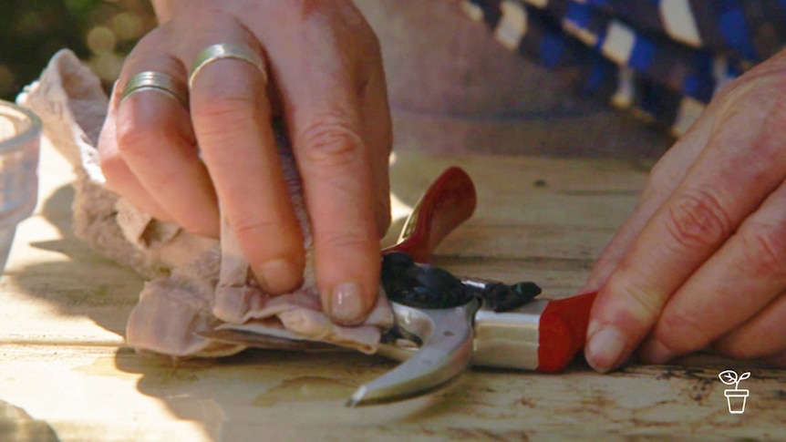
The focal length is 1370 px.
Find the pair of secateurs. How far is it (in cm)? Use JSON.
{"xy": [462, 310], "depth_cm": 41.6}
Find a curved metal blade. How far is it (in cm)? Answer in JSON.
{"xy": [427, 359], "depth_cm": 39.0}
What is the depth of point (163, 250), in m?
0.467
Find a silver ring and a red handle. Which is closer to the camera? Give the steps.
Silver ring: at (226, 54), depth ~ 43.7 cm
Red handle: at (437, 214), depth ~ 51.5 cm
Depths: 43.7 < 51.5
Closer: silver ring
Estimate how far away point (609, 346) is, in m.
0.418
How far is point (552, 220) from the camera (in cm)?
57.2
